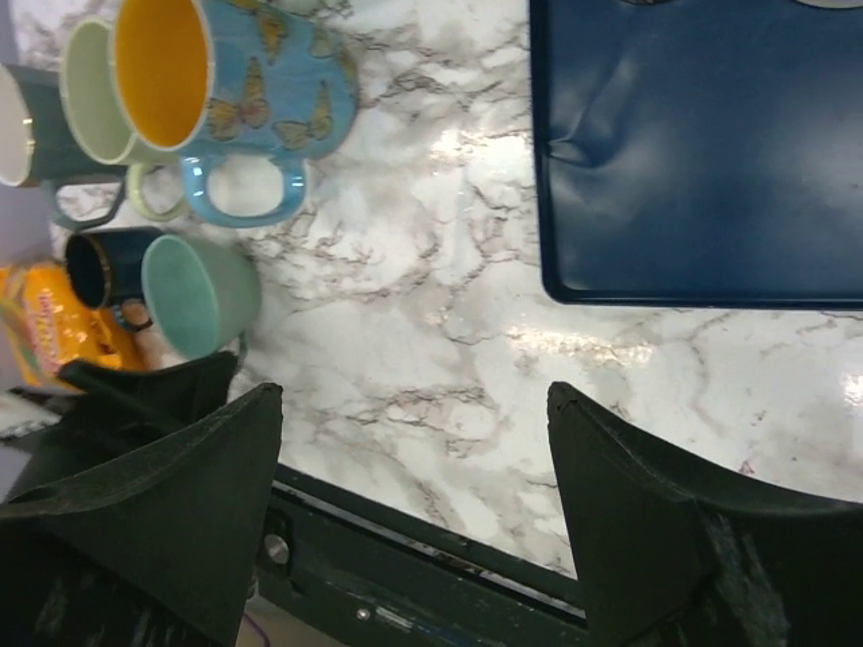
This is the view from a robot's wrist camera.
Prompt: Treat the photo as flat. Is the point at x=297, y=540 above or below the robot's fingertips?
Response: Below.

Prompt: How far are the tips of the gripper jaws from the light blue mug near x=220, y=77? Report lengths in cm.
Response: 19.9 cm.

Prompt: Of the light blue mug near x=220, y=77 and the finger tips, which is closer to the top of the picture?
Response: The light blue mug near x=220, y=77.

